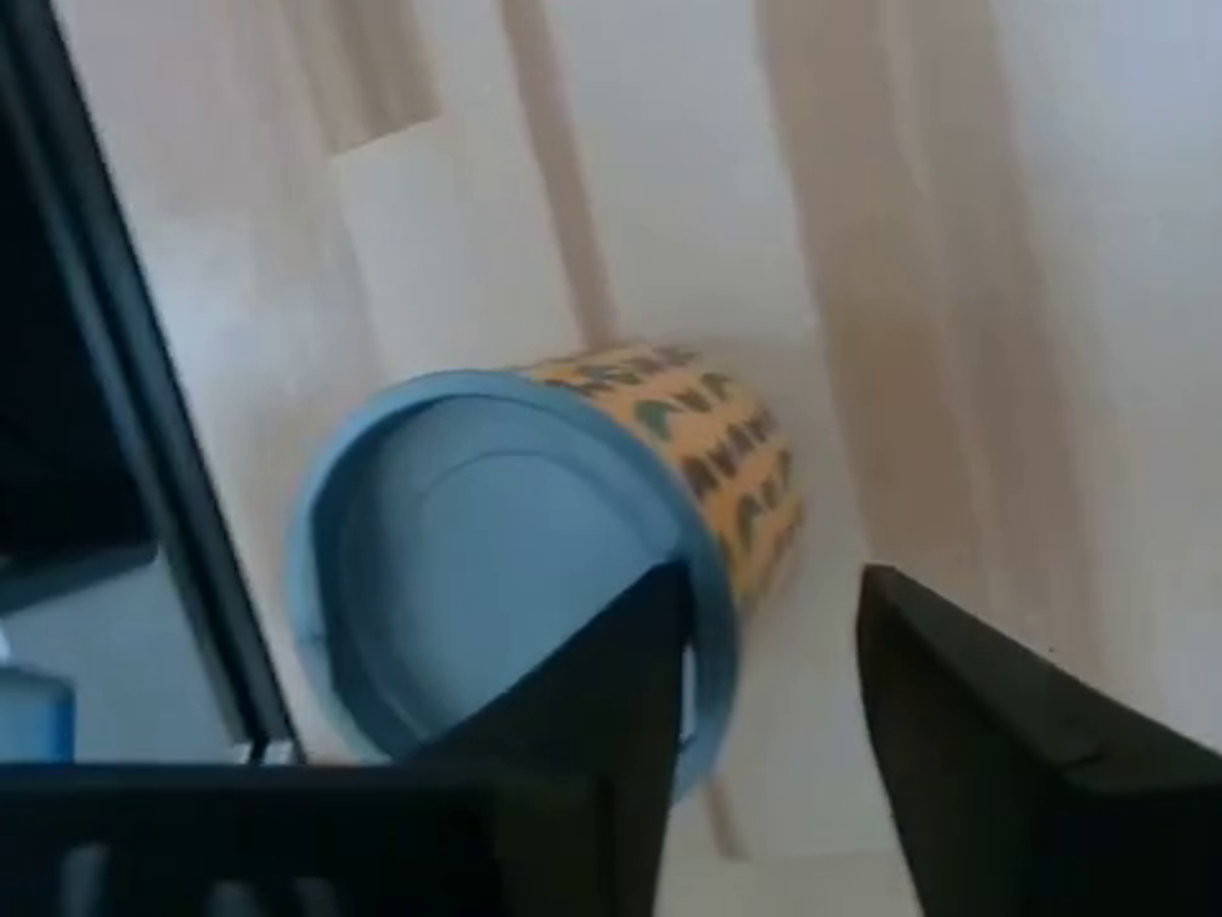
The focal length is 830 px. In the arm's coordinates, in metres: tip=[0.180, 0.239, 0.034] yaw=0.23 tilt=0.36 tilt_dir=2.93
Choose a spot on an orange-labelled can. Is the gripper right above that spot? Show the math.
Orange-labelled can: pixel (535, 533)
Spot straight below the gripper: (777, 604)
Error right in the picture ≈ -0.028 m
Error up in the picture ≈ 0.011 m
Picture right, in the arm's axes = (cos(yaw), sin(yaw)) = (cos(0.23), sin(0.23)) = (0.974, 0.228)
Picture up, in the arm's axes = (-sin(yaw), cos(yaw)) = (-0.228, 0.974)
Move = error right * picture right + error up * picture up = -0.028 * (0.974, 0.228) + 0.011 * (-0.228, 0.974) = (-0.030, 0.004) m
New position = tip + move = (0.180, 0.239) + (-0.030, 0.004) = (0.150, 0.243) m
Length of the move = sqrt((-0.030)^2 + 0.004^2) = 0.030 m
Lined up (within 0.02 m)? 0.030 >= 0.02, so no
